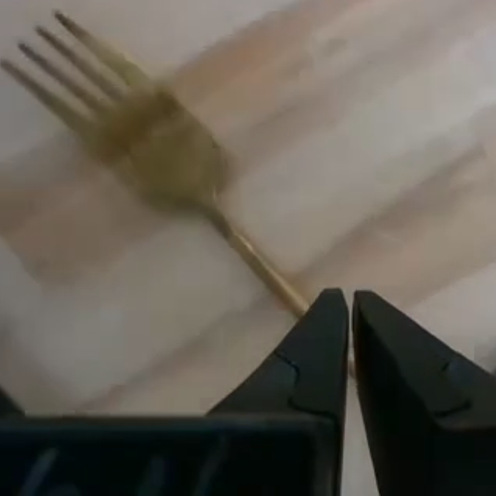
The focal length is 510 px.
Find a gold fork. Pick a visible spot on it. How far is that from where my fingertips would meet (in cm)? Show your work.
Where the fingertips would meet: at (350, 310), depth ≈ 11.0 cm
Gold fork: at (134, 125), depth ≈ 12.7 cm
Ahead = object depth - fingertip depth = 12.7 - 11.0 = 1.7 cm
Right of the fingertips ≈ -5.3 cm
Down from the fingertips ≈ -4.3 cm
Total distance = √(ahead² + right² + down²) = √(1.7² + (-5.3)² + (-4.3)²) = 7.0 cm
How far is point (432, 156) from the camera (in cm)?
14.1
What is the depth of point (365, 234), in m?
0.147
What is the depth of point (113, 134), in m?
0.128
